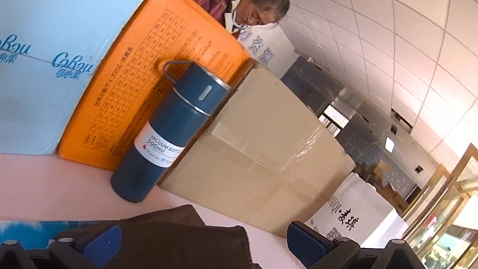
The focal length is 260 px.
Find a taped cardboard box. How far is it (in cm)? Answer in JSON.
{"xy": [259, 158], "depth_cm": 48.6}
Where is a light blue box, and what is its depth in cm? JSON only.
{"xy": [15, 63], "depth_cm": 20.0}
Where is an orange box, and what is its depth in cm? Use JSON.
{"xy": [149, 70], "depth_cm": 33.3}
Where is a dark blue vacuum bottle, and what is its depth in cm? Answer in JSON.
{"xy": [170, 134], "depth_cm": 33.8}
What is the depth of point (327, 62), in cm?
463.0
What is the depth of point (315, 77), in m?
5.425
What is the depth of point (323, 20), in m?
3.171
